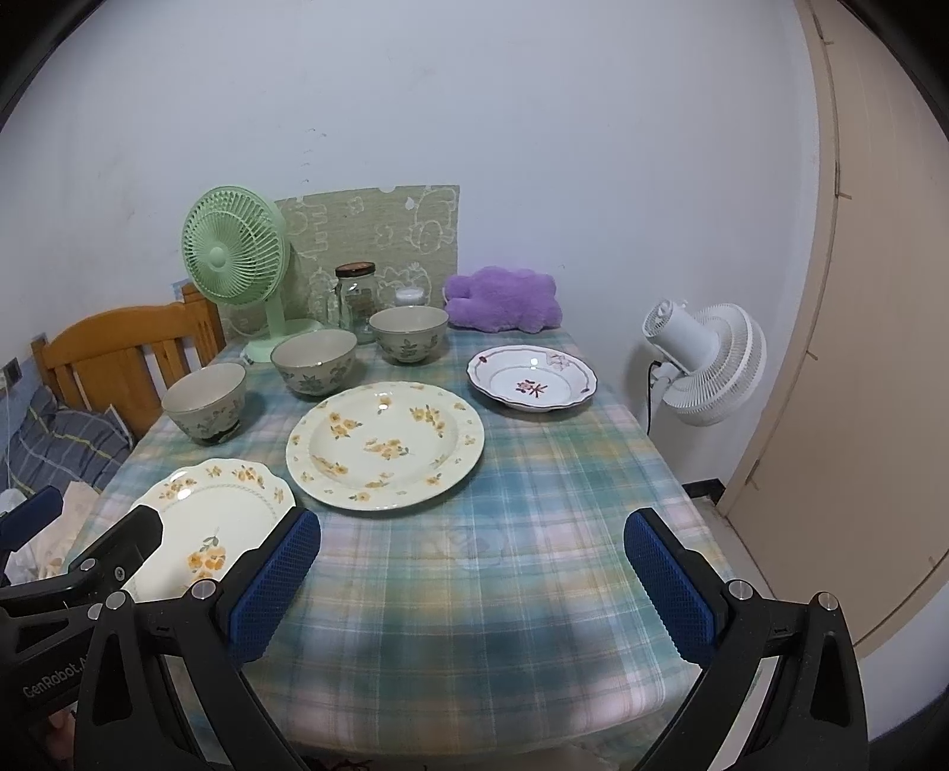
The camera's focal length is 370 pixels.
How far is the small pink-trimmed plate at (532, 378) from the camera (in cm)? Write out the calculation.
Real span ≈ 17.1 cm
Opposite edges: (467, 370), (596, 386)
Apparent span = √((596 − 467)² + (386 − 370)²) = 130 px
Distance = focal length × real span / apparent span = 370 × 17.1 / 130 = 48.7 cm
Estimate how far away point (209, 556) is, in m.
0.244
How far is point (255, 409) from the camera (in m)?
0.449
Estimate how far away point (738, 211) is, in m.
0.638
